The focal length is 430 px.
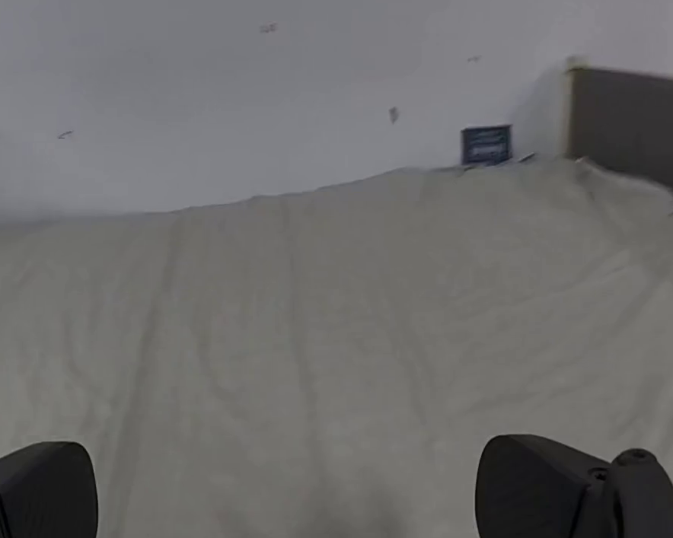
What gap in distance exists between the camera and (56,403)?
452 millimetres

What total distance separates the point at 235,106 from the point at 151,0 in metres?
0.398

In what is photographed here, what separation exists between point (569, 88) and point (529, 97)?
0.463 ft

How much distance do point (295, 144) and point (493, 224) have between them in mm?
634

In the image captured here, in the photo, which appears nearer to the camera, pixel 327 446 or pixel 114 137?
pixel 327 446

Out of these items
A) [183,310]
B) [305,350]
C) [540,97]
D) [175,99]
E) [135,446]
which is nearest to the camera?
[135,446]

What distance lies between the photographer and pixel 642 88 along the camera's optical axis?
2.874 ft

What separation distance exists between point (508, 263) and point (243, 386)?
19.01 inches

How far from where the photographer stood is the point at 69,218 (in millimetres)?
1181

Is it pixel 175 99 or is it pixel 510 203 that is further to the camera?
pixel 175 99

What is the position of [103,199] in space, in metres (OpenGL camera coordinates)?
(-0.706, 0.206, -1.181)

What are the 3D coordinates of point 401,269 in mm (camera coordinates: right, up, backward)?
(110, -1, -727)

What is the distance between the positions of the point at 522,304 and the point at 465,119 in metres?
0.854

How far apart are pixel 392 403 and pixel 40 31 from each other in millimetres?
1319

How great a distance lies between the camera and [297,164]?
1245mm

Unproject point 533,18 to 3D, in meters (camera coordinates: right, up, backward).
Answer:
(0.656, 0.786, -1.158)

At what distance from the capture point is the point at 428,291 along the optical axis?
0.662 metres

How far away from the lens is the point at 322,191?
3.826ft

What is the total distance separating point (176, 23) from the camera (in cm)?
101.2

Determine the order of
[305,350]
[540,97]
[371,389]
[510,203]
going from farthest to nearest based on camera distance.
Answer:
1. [540,97]
2. [510,203]
3. [305,350]
4. [371,389]

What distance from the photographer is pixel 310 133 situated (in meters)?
1.215

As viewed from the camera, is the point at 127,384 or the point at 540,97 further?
the point at 540,97

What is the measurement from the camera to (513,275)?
0.674 meters
